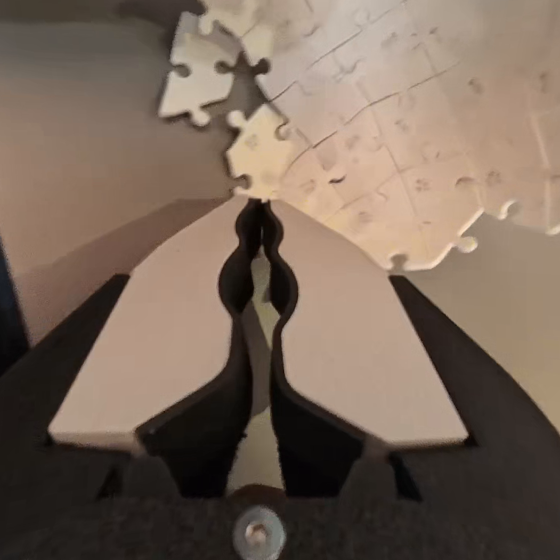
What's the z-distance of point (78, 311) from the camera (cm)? 8.3 centimeters.
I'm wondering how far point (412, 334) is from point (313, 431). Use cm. Close to 2.7 centimeters.
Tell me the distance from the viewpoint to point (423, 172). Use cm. The camera is 14.6 centimeters from point (423, 172).
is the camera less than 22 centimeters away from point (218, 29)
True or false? True.
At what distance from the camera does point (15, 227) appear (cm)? Close to 12.0 centimeters.
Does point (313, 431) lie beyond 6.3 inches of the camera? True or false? False.
